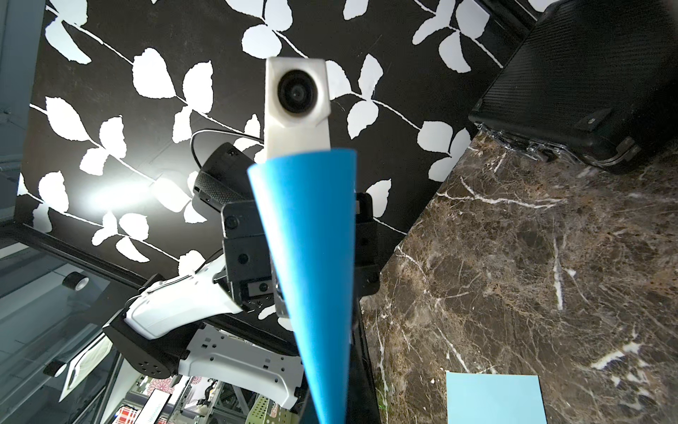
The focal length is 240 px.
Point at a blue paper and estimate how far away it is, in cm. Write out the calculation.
Location: (486, 398)
Endpoints: (447, 397), (541, 397)
Size in the image = 541 − 447 = 94 px
True size ≈ 11.5 cm
Depth = focal length × true size ÷ size in the image = 240 × 11.5 ÷ 94 = 29.4 cm
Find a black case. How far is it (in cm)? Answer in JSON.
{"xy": [580, 100], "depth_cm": 28.1}
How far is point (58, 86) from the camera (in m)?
0.536
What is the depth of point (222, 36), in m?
0.518
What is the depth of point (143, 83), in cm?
54.2
